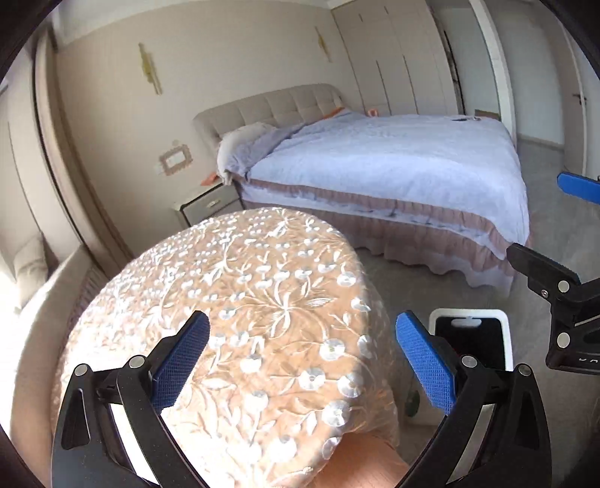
1. Where in the image do you see a white cover, and how far from the camera (in m)?
(394, 165), 0.78 meters
2. Locate a beige floral cloth with one point.
(233, 300)
